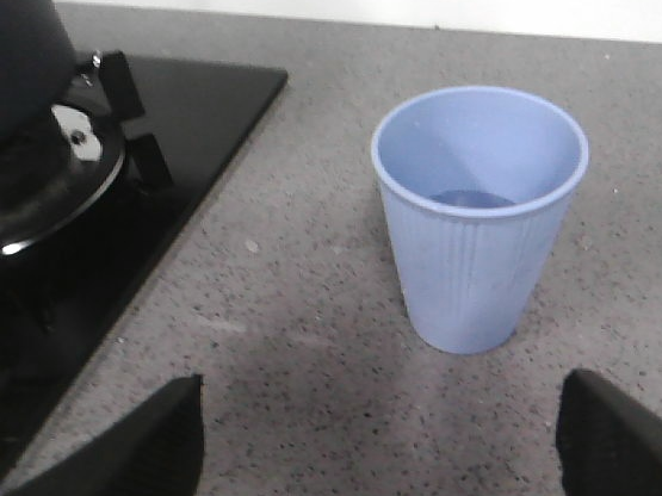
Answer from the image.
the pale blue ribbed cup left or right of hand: Right.
